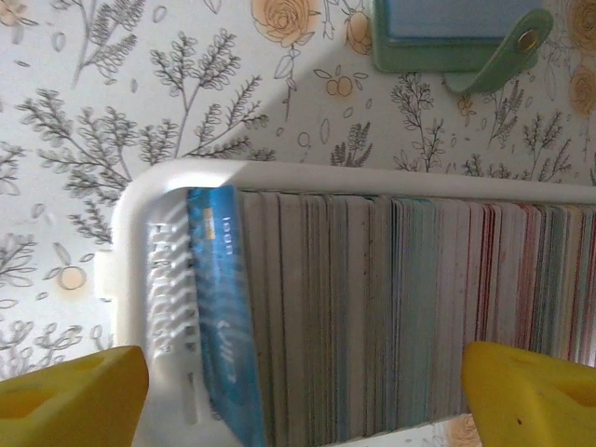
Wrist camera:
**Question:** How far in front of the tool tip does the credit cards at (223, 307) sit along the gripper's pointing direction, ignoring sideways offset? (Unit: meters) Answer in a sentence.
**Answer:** The forward distance from the fingertips along the approach axis to the credit cards at (223, 307) is 0.023m.

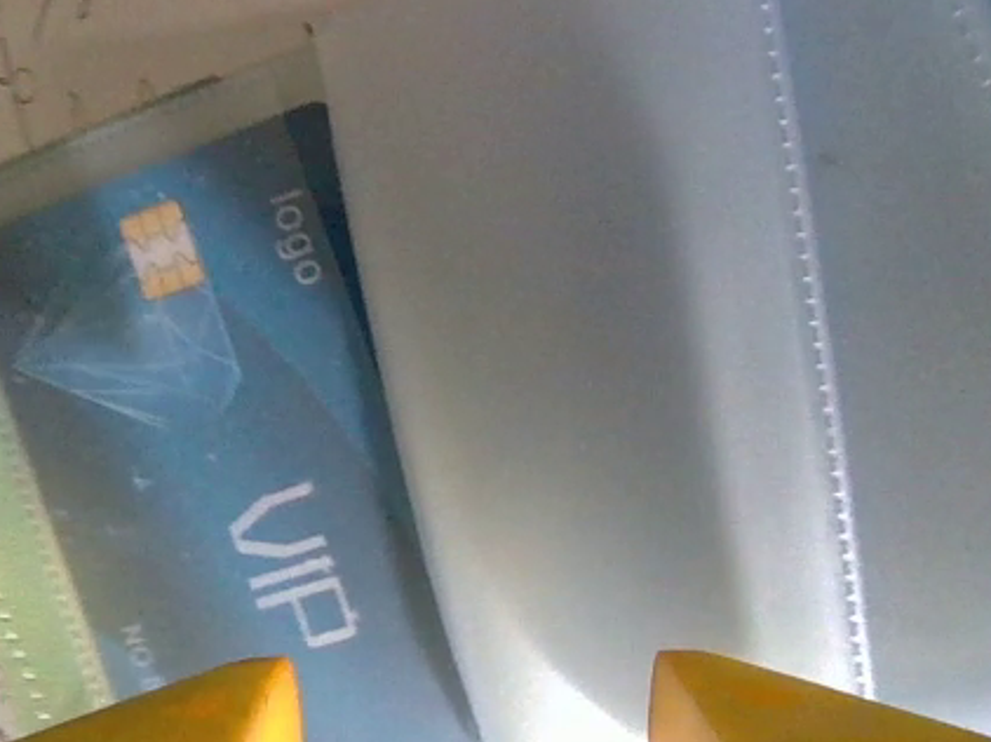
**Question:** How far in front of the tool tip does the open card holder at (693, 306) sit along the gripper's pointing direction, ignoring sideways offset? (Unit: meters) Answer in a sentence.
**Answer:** The forward distance from the fingertips along the approach axis to the open card holder at (693, 306) is 0.015m.

